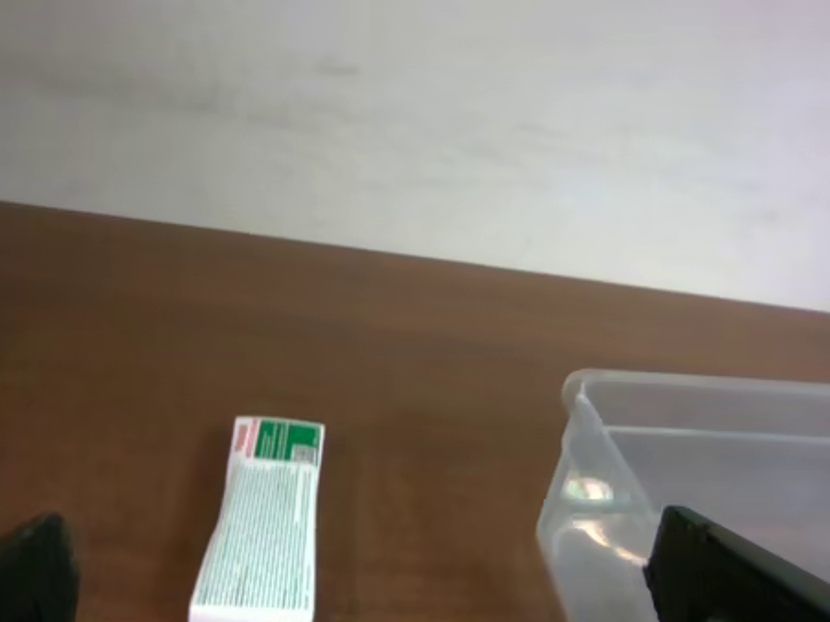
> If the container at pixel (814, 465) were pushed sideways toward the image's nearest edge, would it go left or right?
right
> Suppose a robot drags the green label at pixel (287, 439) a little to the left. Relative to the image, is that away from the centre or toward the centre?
away from the centre
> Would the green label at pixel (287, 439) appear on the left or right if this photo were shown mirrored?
right
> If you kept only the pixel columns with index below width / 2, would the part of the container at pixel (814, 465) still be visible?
no
